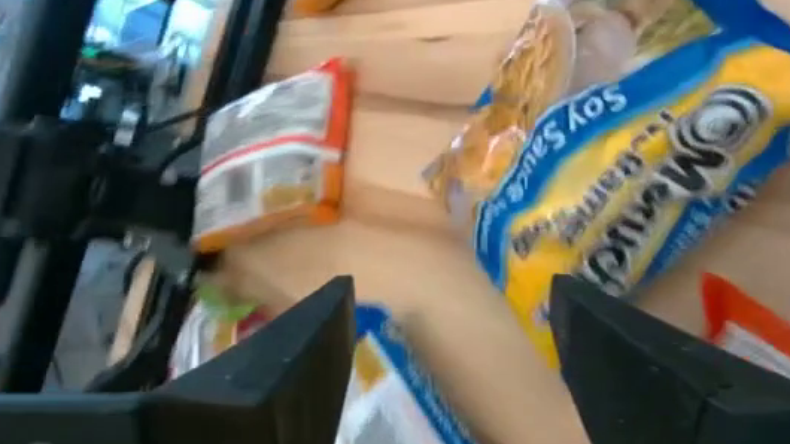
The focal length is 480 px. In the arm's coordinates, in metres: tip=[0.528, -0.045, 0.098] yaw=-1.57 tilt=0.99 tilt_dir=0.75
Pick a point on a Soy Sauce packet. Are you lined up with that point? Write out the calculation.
Soy Sauce packet: pixel (640, 133)
Going straight down, the gripper lands at: (639, 317)
Gap right in the image ≈ 0.023 m
Gap up in the image ≈ 0.051 m
Image right, in the arm's axes = (cos(yaw), sin(yaw)) = (cos(-1.57), sin(-1.57)) = (0.001, -1.000)
Image up, in the arm's axes = (-sin(yaw), cos(yaw)) = (1.000, 0.001)
Move = gap right × image right + gap up × image up = 0.023 × (0.001, -1.000) + 0.051 × (1.000, 0.001) = (0.051, -0.023) m
Goal = tip + move = (0.528, -0.045) + (0.051, -0.023) = (0.579, -0.068) m
Length of the move = √(0.051² + (-0.023)²) = 0.056 m
Lined up (within 0.02 m)? 0.056 ≥ 0.02, so no
